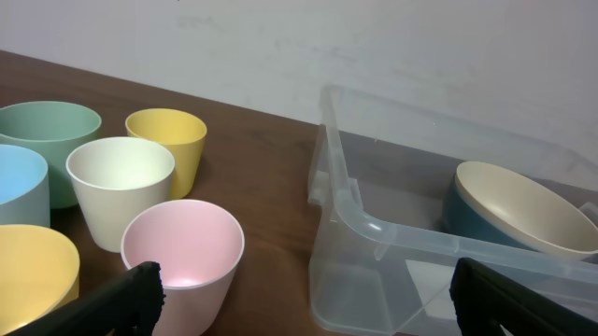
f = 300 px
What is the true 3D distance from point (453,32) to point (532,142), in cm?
22.8

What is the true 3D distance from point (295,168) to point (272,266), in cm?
19.2

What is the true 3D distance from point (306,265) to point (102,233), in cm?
19.0

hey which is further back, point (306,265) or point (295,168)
point (295,168)

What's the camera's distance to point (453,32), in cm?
52.2

